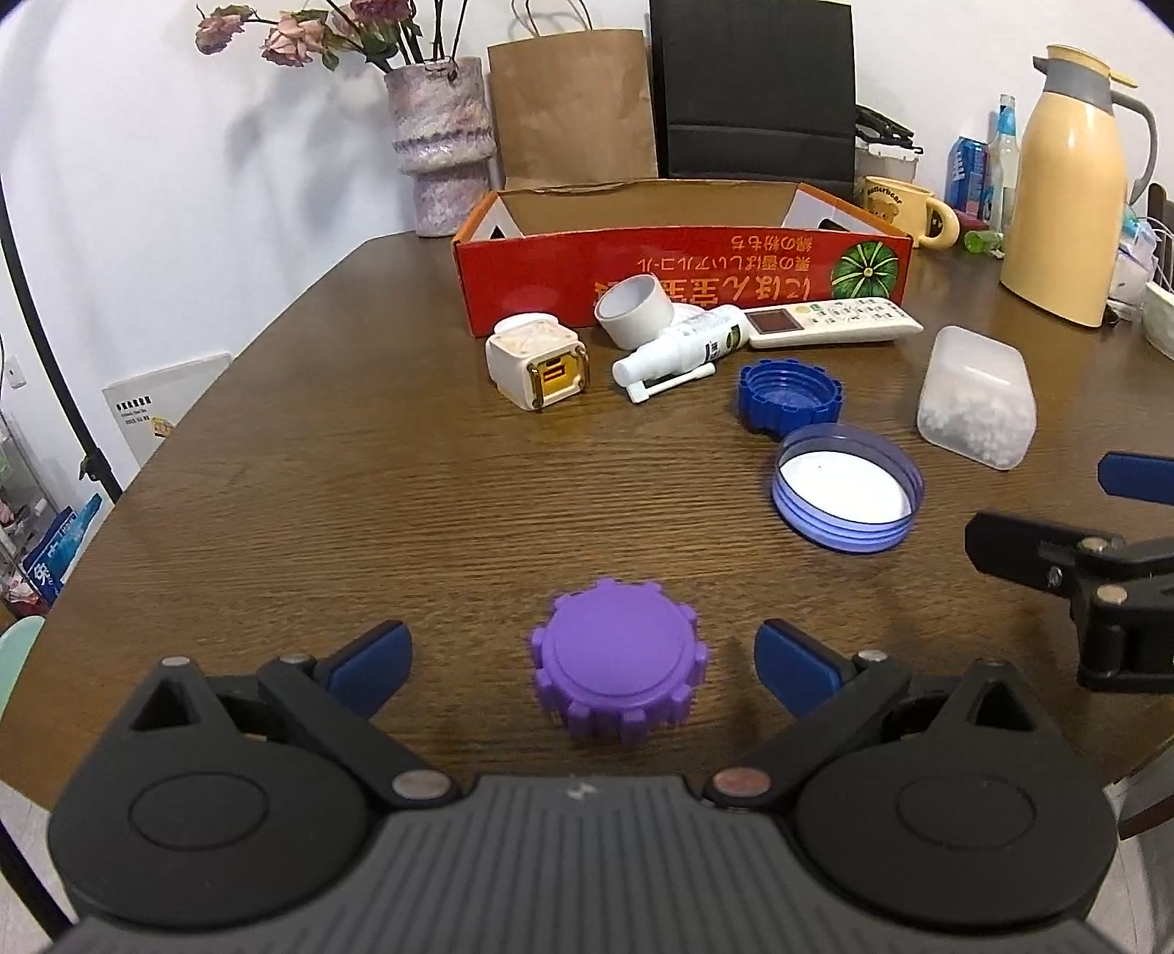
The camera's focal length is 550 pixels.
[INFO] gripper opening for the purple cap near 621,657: 5.2 centimeters.
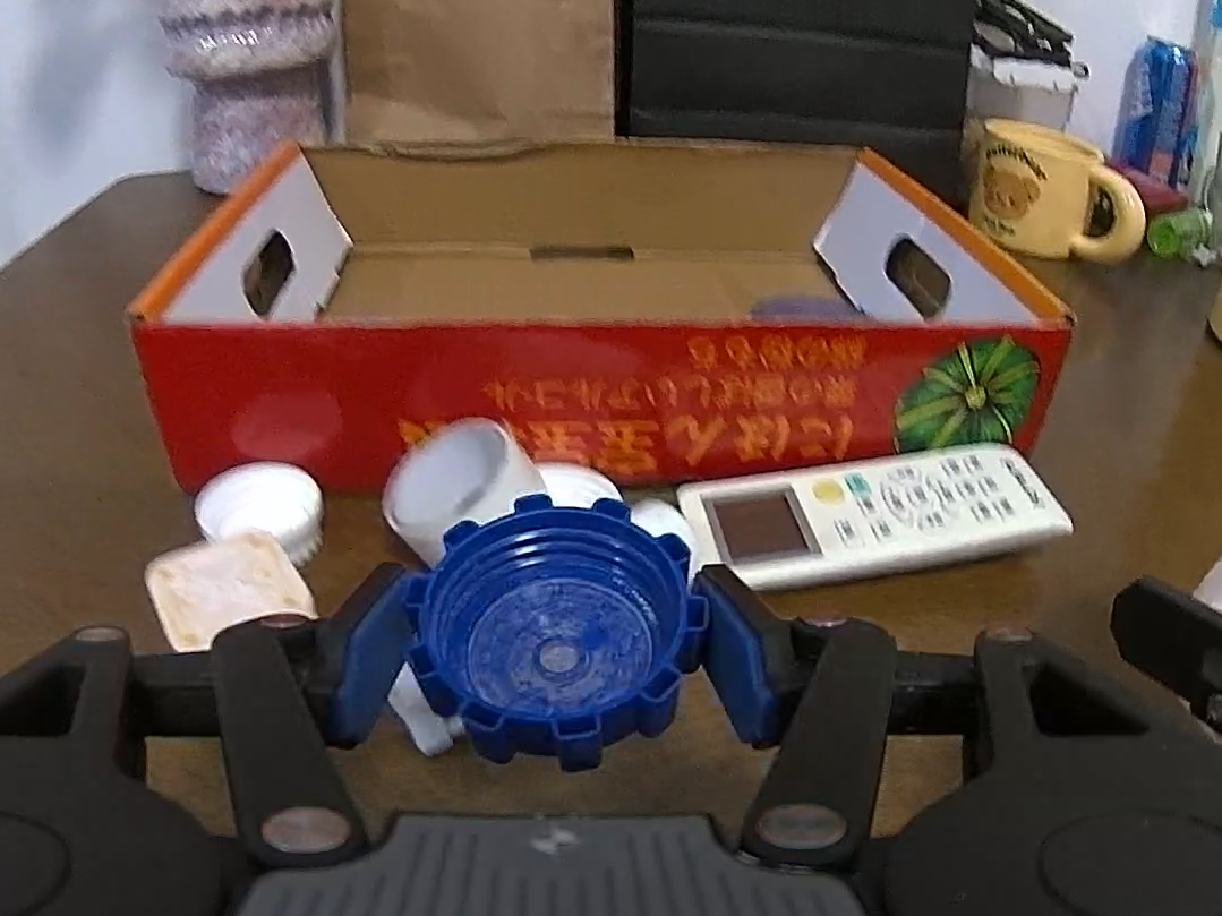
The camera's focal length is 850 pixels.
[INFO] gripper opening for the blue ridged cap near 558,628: 4.8 centimeters.
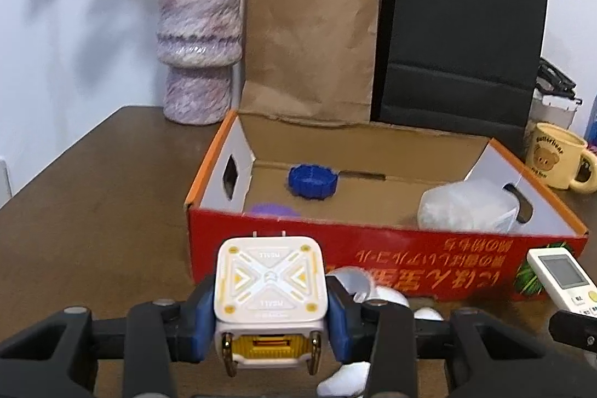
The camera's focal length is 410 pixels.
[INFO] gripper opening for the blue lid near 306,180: 5.2 centimeters.
